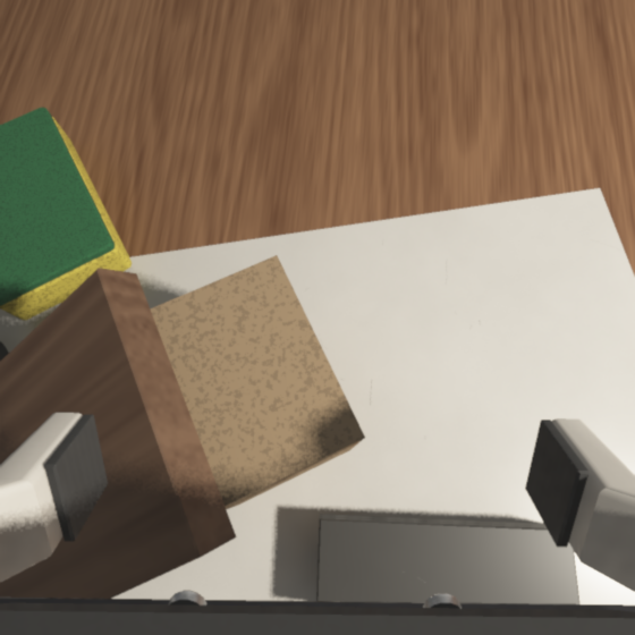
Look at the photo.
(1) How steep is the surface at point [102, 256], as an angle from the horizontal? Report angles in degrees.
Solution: 89 deg.
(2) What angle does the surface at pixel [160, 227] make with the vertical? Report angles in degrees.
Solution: 90 deg.
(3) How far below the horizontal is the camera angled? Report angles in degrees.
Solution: 72 deg.
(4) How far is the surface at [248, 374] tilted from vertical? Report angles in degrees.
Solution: 90 deg.
